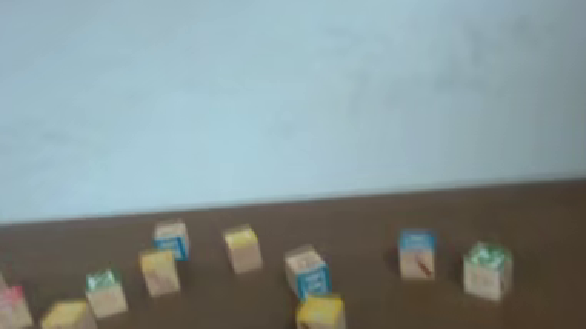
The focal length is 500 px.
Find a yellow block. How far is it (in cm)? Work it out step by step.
Position in the image: (319, 311)
Edge pixels: (299, 310), (342, 310)
Size in the image = 342 - 299 = 43 px
Actual size ≈ 3.5 cm
Depth = focal length × actual size / size in the image = 500 × 3.5 / 43 = 40.7 cm
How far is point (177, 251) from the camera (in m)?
0.562
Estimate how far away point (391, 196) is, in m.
0.662
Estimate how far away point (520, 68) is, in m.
0.602
